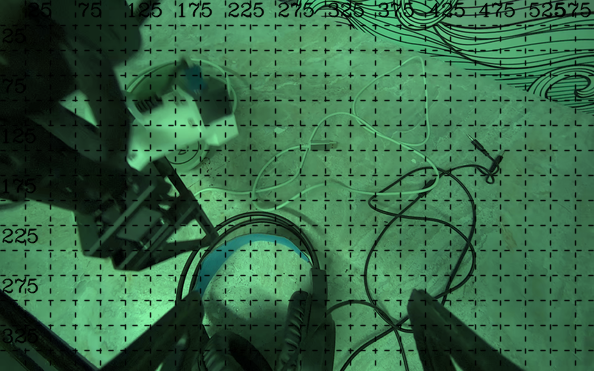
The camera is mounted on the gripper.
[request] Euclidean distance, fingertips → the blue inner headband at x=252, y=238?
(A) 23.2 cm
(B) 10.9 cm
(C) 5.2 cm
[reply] A
